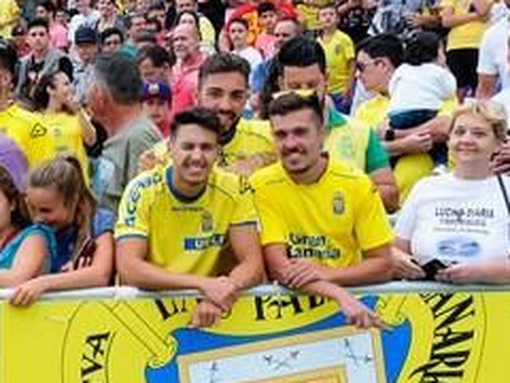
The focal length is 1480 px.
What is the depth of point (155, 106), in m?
8.391
